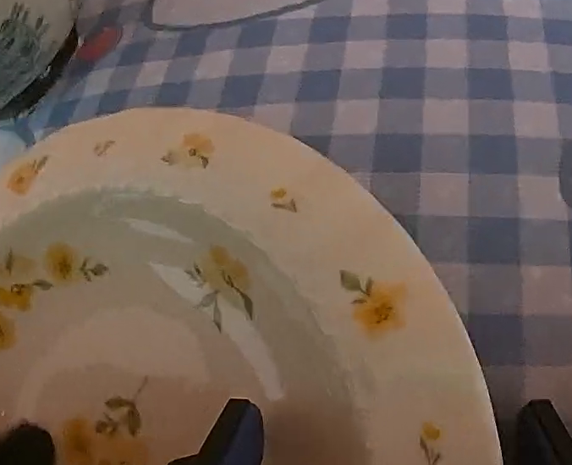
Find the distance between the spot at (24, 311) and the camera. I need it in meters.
0.147 meters
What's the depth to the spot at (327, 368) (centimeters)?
10.2 centimeters
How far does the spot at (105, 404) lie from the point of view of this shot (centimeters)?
13.8 centimeters
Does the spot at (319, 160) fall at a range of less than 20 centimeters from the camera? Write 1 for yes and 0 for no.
1
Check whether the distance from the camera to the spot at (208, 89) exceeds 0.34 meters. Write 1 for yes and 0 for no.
0
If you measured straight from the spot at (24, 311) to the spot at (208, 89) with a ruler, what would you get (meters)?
0.102 meters
